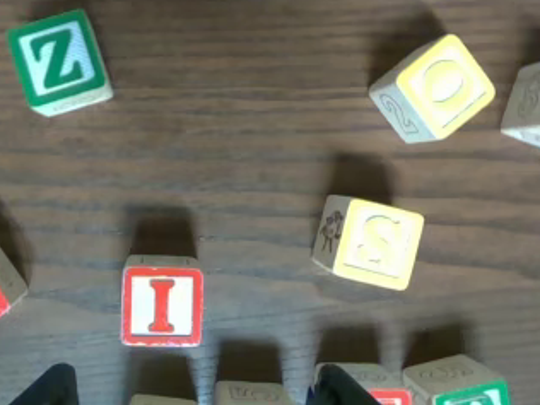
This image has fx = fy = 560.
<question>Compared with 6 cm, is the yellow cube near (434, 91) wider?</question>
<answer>no</answer>
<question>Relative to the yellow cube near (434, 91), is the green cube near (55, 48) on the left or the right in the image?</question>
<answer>left</answer>
